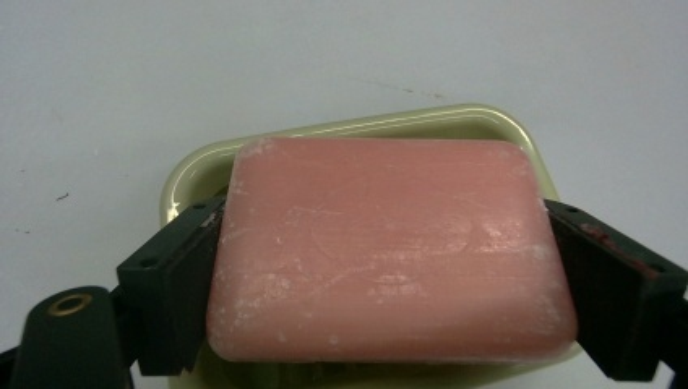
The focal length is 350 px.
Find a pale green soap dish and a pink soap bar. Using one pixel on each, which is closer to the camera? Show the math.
Pale green soap dish: pixel (466, 120), depth ≈ 12.1 cm
Pink soap bar: pixel (388, 263), depth ≈ 7.2 cm
Comparison: 7.2 < 12.1
Closer to the camera: pink soap bar
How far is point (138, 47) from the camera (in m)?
0.160
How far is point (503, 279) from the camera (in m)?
0.071
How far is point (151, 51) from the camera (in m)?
0.160
